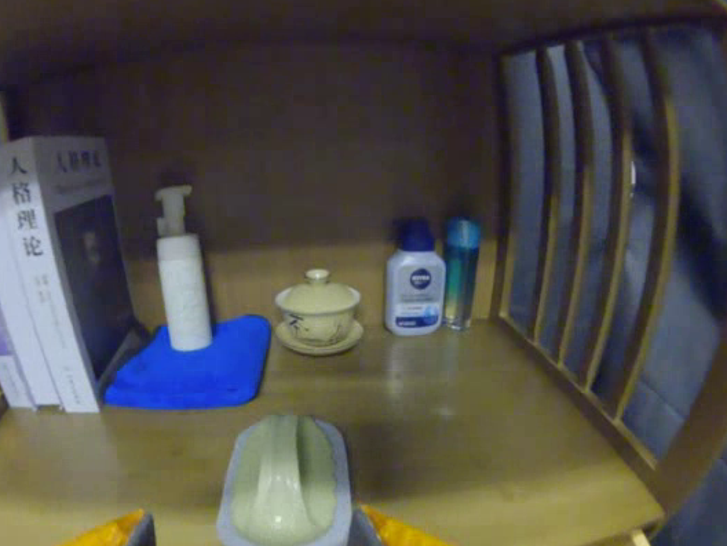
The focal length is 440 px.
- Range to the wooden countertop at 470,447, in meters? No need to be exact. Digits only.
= 0.28
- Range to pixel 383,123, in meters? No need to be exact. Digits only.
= 0.43
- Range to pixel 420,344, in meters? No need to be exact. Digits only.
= 0.43
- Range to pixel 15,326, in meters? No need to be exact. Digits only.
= 0.28
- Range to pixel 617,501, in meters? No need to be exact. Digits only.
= 0.21
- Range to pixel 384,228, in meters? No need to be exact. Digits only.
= 0.47
